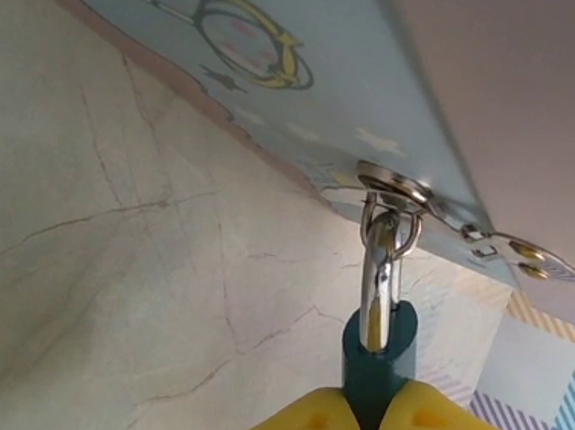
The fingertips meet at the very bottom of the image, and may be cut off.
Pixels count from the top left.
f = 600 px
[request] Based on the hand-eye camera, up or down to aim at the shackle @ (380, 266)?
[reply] up
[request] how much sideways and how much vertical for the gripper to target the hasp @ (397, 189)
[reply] 0.005 m right, 0.030 m up
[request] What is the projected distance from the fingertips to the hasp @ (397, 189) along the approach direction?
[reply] 0.022 m
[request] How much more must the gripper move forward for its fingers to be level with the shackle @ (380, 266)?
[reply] 0.011 m
